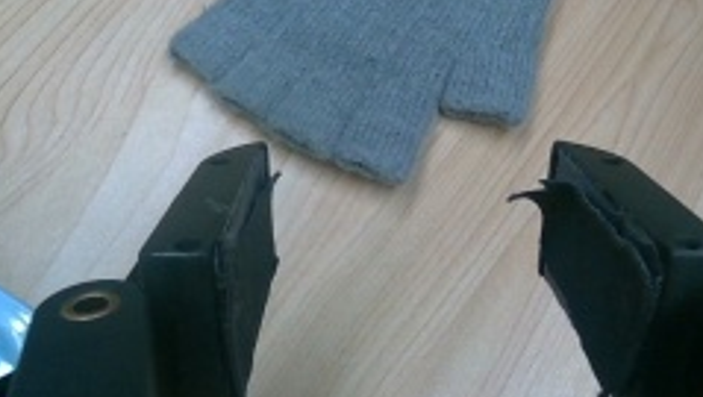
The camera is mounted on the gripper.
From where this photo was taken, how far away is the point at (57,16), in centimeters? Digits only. 22.5
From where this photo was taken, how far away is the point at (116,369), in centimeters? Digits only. 6.6
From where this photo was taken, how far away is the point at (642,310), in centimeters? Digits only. 7.8
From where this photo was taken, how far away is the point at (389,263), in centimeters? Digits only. 19.5
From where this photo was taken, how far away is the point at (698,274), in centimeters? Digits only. 7.4
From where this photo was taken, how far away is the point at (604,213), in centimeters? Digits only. 8.8
